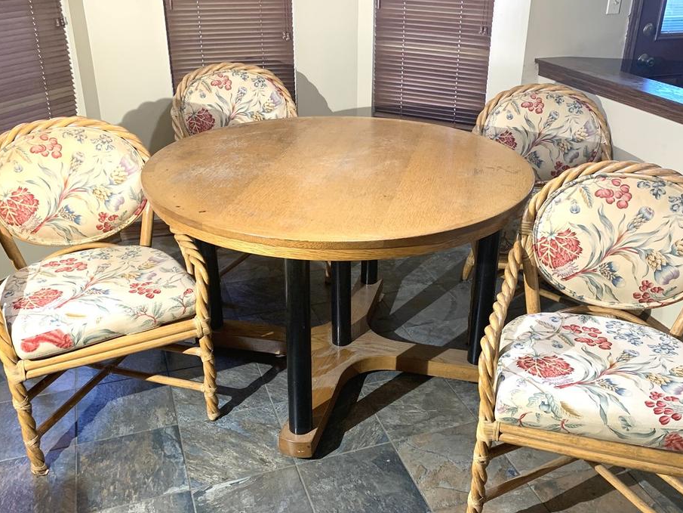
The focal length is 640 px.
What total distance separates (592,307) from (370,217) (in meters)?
0.77

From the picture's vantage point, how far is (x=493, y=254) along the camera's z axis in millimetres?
2036

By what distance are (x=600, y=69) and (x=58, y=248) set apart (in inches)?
100

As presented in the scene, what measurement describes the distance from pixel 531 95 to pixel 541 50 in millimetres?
451

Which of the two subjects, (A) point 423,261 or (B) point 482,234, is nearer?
(B) point 482,234

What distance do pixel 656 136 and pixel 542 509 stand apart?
1.47m

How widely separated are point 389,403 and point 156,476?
30.3 inches

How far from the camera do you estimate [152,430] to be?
201 cm

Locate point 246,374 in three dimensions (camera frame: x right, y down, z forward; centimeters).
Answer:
(-34, 42, 229)

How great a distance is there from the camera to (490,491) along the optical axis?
1.59 meters

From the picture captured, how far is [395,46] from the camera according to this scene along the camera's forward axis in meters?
3.20

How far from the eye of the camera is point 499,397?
1.44 meters

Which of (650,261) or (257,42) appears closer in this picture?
(650,261)

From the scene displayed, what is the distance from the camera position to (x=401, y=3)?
311 cm

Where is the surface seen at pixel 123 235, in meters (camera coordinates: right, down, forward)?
(-1.10, -0.10, 3.30)

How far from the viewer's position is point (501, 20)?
294 cm

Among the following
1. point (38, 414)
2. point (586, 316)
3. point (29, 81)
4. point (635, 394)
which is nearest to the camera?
point (635, 394)

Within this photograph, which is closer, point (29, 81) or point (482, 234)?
point (482, 234)

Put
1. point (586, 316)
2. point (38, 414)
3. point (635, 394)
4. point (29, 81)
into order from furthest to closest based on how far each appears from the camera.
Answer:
1. point (29, 81)
2. point (38, 414)
3. point (586, 316)
4. point (635, 394)

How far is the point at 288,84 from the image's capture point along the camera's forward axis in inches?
128

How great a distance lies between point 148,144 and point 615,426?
2517 mm

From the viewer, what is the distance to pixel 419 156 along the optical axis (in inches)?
78.9

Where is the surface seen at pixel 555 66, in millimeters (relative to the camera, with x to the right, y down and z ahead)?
(941, -831, 2818)
